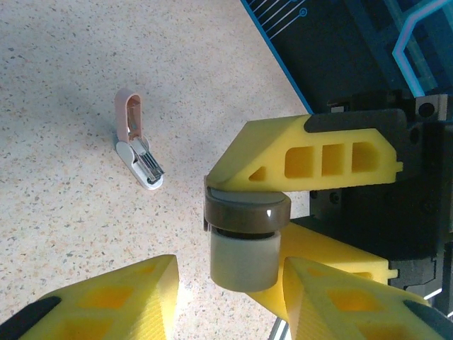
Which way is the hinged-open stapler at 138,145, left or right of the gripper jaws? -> left
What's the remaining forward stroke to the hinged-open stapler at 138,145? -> 211 millimetres
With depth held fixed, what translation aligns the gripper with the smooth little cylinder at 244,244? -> right by 4 millimetres / up by 15 millimetres
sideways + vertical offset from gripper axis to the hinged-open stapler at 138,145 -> left by 102 millimetres / down by 41 millimetres
